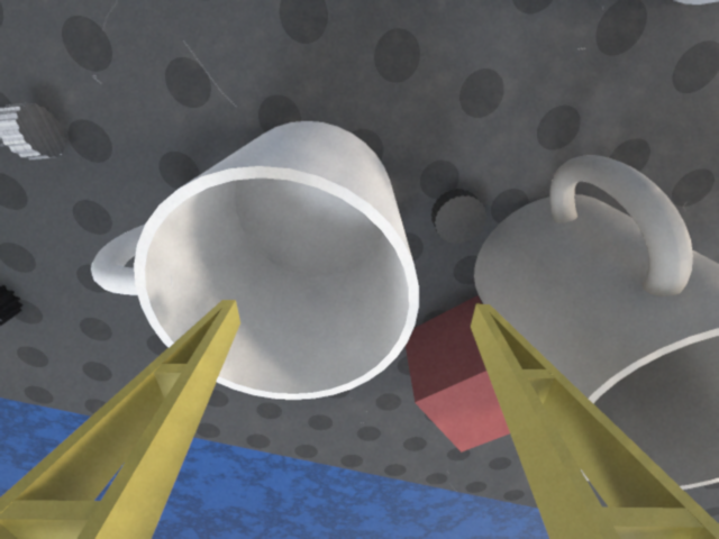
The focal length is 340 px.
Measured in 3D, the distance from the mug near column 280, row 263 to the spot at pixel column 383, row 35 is 12.7cm.
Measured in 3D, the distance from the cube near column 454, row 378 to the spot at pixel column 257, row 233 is 13.6cm.
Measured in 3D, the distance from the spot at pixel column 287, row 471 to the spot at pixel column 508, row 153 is 184.7cm.
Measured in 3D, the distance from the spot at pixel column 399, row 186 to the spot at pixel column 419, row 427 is 21.0cm.
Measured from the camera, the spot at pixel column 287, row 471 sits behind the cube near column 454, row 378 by 145.8cm.
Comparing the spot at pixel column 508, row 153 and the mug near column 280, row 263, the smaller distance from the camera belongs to the spot at pixel column 508, row 153.
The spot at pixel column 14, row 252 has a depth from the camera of 20.3cm.
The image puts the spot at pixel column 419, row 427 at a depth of 28.9cm.
